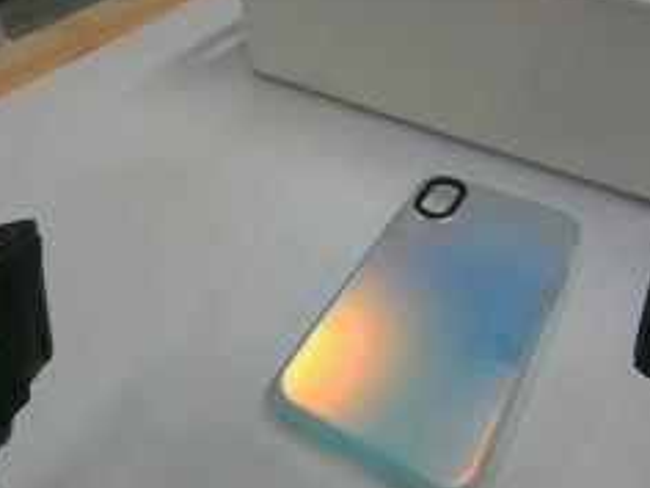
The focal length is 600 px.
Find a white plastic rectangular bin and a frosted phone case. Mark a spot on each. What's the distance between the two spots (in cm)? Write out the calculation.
White plastic rectangular bin: pixel (604, 45), depth: about 24.7 cm
Frosted phone case: pixel (397, 381), depth: about 21.5 cm
Gap across the image: about 16.0 cm
Depth gap = 24.7 - 21.5 = 3.2 cm
Straight-line distance = sqrt(gap across the image^2 + depth gap^2) = sqrt(16.0^2 + 3.2^2) = 16.3 cm
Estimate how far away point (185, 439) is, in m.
0.203
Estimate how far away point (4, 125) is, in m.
0.343
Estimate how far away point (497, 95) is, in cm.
29.0
